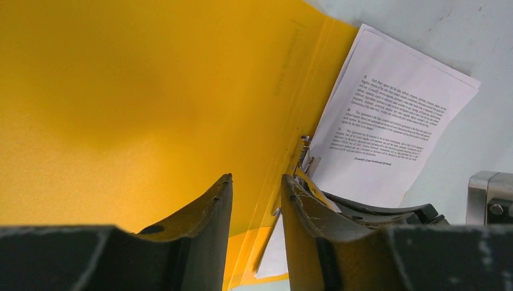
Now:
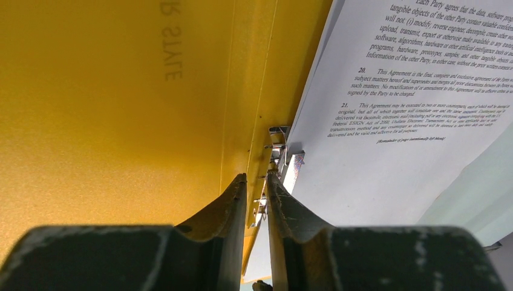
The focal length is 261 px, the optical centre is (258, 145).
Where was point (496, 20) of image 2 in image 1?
[406, 95]
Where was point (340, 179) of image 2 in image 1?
[332, 183]
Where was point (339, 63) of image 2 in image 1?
[338, 104]
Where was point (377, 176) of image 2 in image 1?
[353, 187]
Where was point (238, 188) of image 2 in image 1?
on the gripper
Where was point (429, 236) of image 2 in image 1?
on the gripper
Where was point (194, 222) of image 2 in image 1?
on the gripper
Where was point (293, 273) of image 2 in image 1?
on the gripper
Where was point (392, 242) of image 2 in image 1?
on the gripper
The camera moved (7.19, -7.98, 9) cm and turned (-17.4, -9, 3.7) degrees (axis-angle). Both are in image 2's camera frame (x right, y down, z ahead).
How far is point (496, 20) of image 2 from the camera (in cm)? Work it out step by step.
In image 1: (406, 95)
Lens distortion: small
With the camera's turn undone = (406, 95) rotated by (17.4, 9, -3.7) degrees = (484, -22)
Shift in y = -22 - 20 = -42 px
Pixels from centre = -22 - 145 = -167 px
Depth = (focal length × move down - pixels from centre × move ahead) / shift = (261 × (-7.98) - (-167) × 9) / (-42) = (-2082.78 - (-1503)) / (-42) = -579.78 / (-42) = 13.8 cm
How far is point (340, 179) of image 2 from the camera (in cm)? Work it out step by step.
In image 1: (332, 183)
Lens distortion: small
With the camera's turn undone = (332, 183) rotated by (17.4, 9, -3.7) degrees = (379, 96)
Shift in y = 96 - 179 = -83 px
Pixels from centre = 96 - 145 = -49 px
Depth = (focal length × move down - pixels from centre × move ahead) / shift = (261 × (-7.98) - (-49) × 9) / (-83) = (-2082.78 - (-441)) / (-83) = -1641.78 / (-83) = 19.8 cm
